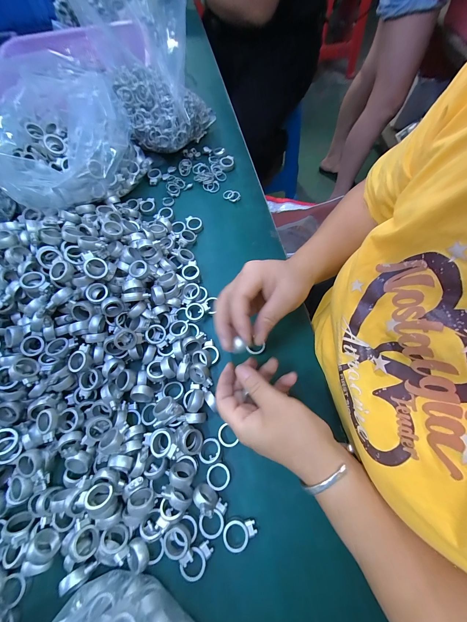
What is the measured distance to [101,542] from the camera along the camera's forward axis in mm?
232

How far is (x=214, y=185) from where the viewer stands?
0.43m

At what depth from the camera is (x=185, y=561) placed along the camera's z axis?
0.756 feet

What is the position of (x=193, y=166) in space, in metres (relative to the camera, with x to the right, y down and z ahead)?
(-0.075, -0.268, 0.447)

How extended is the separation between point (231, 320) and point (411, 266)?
15.3cm

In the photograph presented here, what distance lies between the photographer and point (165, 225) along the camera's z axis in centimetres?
37.5

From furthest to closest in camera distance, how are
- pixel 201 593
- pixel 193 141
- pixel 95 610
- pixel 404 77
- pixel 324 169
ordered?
pixel 324 169 → pixel 404 77 → pixel 193 141 → pixel 201 593 → pixel 95 610

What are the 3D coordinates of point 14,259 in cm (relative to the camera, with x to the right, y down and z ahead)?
(-27.5, -6.5, 30.2)

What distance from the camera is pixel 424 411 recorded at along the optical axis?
0.16 metres

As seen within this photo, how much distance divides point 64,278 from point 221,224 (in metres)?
0.24

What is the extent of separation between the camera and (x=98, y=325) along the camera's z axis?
30.0 cm

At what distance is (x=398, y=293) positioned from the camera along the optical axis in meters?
0.19

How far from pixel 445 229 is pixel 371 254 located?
0.06m

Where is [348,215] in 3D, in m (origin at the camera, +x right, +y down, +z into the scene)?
(0.147, -0.122, 0.307)

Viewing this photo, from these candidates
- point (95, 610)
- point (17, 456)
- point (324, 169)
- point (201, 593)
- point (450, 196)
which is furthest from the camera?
point (324, 169)

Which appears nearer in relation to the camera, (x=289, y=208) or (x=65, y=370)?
(x=65, y=370)

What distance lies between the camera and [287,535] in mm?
248

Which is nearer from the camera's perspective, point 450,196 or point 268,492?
point 450,196

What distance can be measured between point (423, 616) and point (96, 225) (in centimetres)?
47.8

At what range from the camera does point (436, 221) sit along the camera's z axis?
0.16m

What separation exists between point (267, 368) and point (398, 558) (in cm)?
16.4

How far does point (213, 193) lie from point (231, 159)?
7.6 centimetres

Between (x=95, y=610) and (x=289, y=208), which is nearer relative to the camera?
(x=95, y=610)
